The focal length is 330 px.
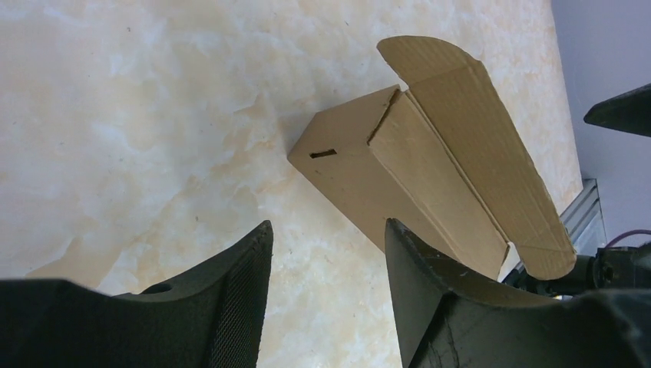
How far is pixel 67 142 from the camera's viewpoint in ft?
0.594

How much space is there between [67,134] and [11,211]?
1.84 inches

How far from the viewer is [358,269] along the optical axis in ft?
0.996

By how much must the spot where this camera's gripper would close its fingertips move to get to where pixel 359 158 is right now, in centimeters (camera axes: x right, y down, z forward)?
(1.8, -3.5, 5.5)

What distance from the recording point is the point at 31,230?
0.171 meters

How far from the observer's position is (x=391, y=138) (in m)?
0.202

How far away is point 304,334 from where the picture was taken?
10.50 inches

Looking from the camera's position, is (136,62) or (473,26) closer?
(136,62)

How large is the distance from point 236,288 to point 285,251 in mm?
172

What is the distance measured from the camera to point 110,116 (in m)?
0.193

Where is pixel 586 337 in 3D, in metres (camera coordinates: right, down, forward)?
(0.029, 0.018, 0.038)

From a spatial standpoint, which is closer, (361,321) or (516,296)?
(516,296)

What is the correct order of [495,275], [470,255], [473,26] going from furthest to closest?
1. [473,26]
2. [495,275]
3. [470,255]

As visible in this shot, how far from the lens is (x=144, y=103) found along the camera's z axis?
0.204 m

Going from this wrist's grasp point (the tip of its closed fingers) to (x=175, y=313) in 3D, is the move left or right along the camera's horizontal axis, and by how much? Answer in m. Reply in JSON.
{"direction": "left", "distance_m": 0.026}

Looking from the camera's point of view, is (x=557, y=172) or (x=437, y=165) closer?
(x=437, y=165)

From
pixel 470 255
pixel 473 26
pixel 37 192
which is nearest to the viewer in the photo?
pixel 37 192

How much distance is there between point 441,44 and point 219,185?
6.48 inches

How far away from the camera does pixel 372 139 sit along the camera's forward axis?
0.634 ft

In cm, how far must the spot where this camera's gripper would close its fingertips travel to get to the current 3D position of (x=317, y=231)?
13.1

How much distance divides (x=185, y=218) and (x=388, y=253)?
140 mm

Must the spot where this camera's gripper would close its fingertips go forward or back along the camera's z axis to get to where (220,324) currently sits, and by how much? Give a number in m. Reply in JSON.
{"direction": "back", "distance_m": 0.071}

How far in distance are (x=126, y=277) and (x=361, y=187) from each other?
15.8cm

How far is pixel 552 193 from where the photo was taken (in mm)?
573

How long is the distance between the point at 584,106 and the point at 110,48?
0.794m

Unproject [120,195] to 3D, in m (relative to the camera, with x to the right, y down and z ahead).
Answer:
(-0.125, 0.007, 0.195)

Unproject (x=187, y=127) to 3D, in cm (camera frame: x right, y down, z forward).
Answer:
(-9.5, -3.7, 21.9)
